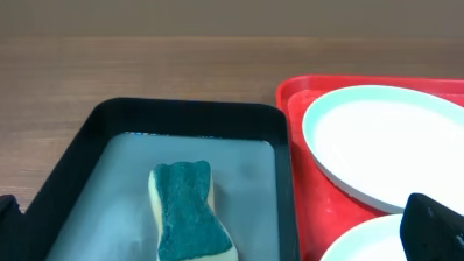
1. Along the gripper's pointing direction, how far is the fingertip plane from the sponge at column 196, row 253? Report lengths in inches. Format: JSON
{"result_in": 4}
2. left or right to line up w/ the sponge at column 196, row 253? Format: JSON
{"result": "left"}
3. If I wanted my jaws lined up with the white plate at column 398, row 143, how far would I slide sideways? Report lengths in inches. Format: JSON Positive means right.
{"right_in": 7}
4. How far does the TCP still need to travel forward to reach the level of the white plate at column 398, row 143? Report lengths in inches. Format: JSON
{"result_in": 9}
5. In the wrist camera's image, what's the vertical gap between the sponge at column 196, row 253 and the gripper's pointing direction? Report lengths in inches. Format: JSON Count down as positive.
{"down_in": 5}
